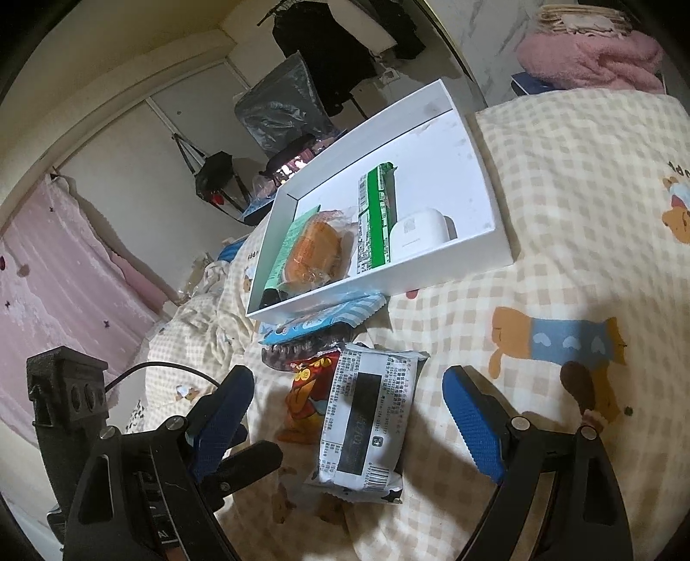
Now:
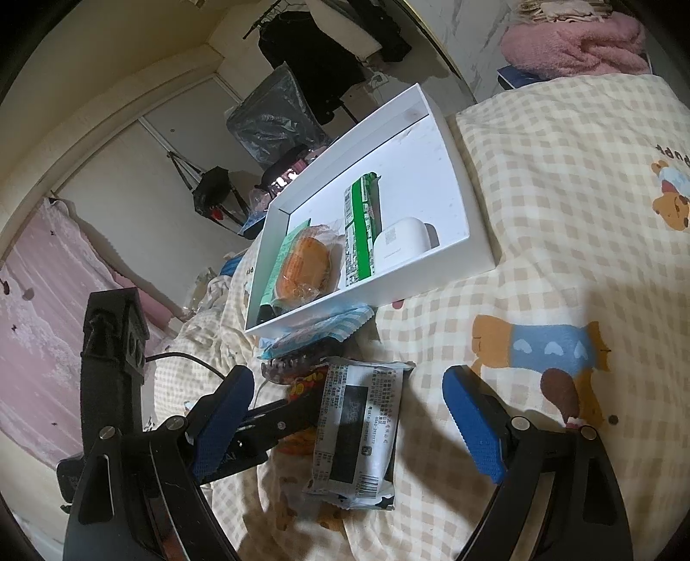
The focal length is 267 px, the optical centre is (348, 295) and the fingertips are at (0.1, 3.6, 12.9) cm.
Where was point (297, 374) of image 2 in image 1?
[302, 359]
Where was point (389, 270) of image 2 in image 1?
[405, 259]
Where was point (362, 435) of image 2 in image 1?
[374, 425]
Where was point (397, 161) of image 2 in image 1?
[415, 153]
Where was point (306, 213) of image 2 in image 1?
[316, 200]
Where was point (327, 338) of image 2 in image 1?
[338, 324]
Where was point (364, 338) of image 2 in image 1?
[375, 327]
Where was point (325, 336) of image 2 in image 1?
[335, 321]
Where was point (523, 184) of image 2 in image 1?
[544, 184]
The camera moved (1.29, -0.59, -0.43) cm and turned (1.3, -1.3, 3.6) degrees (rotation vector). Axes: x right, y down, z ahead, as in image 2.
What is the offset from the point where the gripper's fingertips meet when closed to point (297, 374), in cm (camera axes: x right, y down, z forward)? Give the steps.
Match in image 1: (302, 359)
Lens distortion: small
Corrected for the turn = (302, 359) rotated by (-1.3, 1.3, -3.6) degrees = (312, 368)
Parallax in x = 312 - 297 = 15 px
Pixels from centre = 312 - 348 = -36 px
Depth = (focal length * move right - pixels from centre * move ahead) / parallax = (267 * 1.29 - (-36) * (-0.43)) / 15 = (344.43 - 15.48) / 15 = 328.95 / 15 = 21.9 cm
Right of the camera ≈ -4.4 cm
Down from the camera ≈ 6.8 cm
From the fingertips = (right, down, depth) - fingertips = (-4.4, 6.8, 21.9) - (0.1, 3.6, 12.9) = (-4.5, 3.2, 9.0) cm
Between the fingers? no
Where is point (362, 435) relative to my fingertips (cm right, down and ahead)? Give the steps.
Match in image 1: (374, 425)
Lens distortion: large, but it mostly cancels out here
Corrected for the turn = (374, 425) rotated by (-1.3, 1.3, -3.6) degrees = (389, 431)
Parallax in x = 389 - 362 = 27 px
Pixels from centre = 389 - 348 = 41 px
Depth = (focal length * move right - pixels from centre * move ahead) / parallax = (267 * 1.29 - 41 * (-0.43)) / 27 = (344.43 - (-17.63)) / 27 = 362.06 / 27 = 13.4 cm
Right of the camera ≈ 0.8 cm
Down from the camera ≈ 7.8 cm
From the fingertips = (right, down, depth) - fingertips = (0.8, 7.8, 13.4) - (0.1, 3.6, 12.9) = (0.7, 4.2, 0.5) cm
Between the fingers? no
